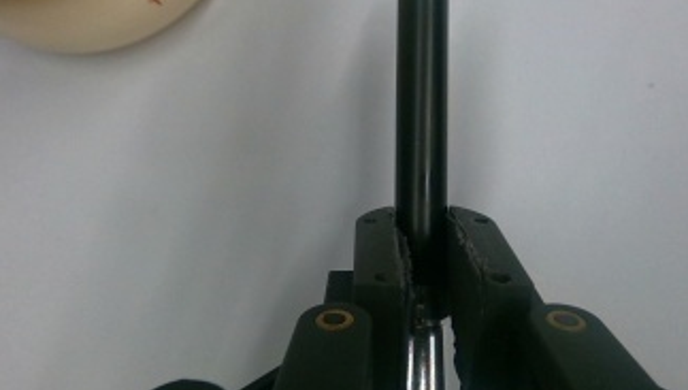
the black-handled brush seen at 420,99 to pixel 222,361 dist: 10 centimeters
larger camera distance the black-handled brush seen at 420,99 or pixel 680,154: Pixel 680,154
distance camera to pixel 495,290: 7 centimeters
